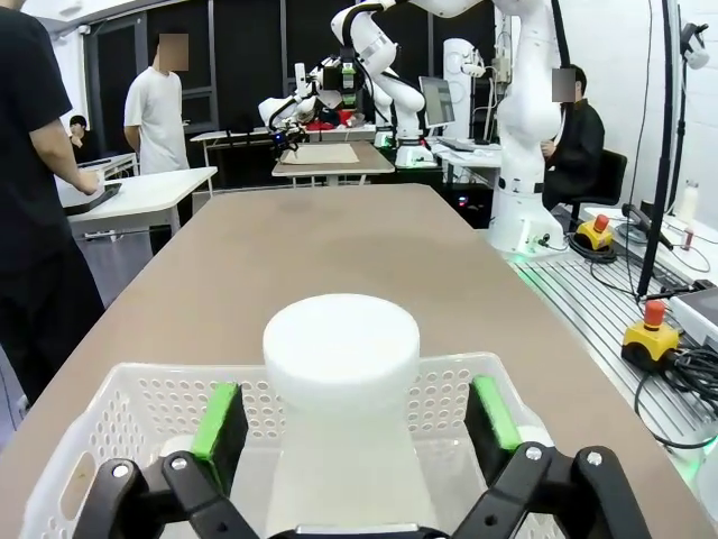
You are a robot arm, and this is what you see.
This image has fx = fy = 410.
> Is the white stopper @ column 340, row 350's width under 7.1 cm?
yes
